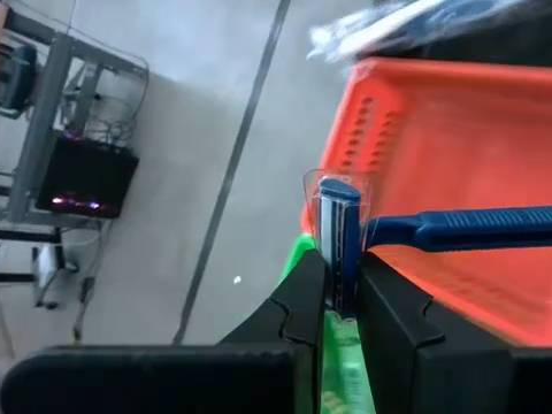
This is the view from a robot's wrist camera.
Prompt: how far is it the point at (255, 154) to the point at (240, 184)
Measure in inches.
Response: Looks like 6.2 in.

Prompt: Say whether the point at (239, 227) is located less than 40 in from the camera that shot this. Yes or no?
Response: no

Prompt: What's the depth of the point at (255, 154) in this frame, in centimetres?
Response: Approximately 172.0 cm.

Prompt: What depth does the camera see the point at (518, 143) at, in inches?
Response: The camera is 7.8 in from the point at (518, 143).

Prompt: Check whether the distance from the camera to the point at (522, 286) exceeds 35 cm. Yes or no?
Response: no

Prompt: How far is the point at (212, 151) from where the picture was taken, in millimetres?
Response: Roughly 1971 mm.

